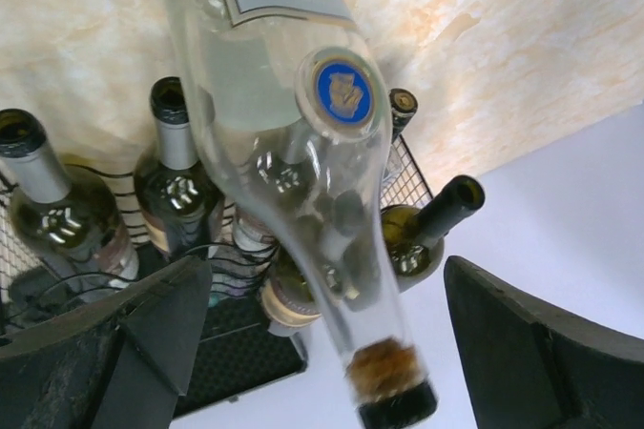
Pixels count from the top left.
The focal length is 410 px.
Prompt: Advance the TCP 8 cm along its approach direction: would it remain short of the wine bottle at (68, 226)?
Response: Yes

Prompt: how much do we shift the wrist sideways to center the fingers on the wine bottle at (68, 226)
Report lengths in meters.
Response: Left by 0.196 m

